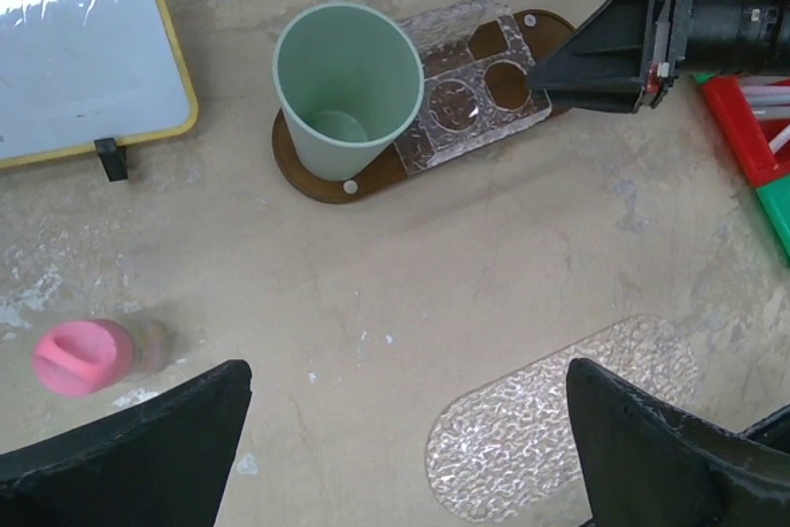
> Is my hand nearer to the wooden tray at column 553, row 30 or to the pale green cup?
The pale green cup.
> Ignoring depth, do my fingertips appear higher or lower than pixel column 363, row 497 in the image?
Higher.
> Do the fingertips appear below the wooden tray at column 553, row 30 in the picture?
Yes.
